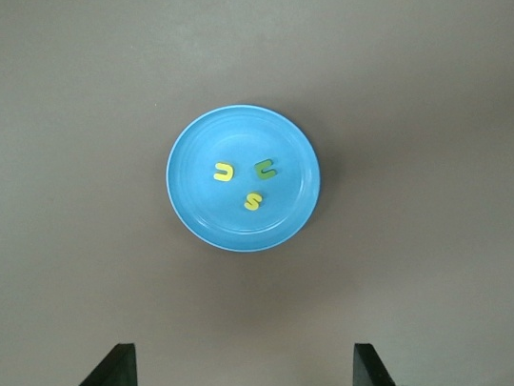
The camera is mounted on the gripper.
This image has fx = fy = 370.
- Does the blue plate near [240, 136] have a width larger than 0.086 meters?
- yes
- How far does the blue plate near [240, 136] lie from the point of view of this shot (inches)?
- Around 18.7 inches.
